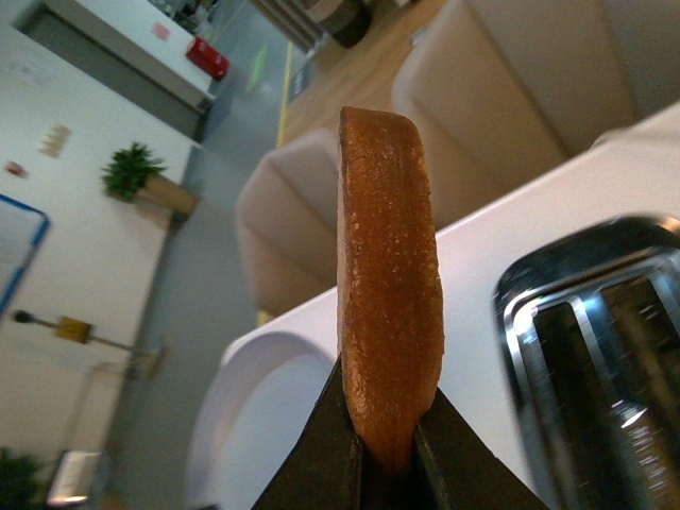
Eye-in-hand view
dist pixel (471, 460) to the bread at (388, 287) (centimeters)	3.1
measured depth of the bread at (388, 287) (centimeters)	7.5
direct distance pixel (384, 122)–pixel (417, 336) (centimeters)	4.7
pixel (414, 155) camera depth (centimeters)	9.0
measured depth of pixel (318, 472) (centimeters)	6.2
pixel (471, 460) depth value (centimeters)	6.6
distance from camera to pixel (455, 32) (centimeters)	61.5
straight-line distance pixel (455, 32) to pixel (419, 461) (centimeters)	67.5
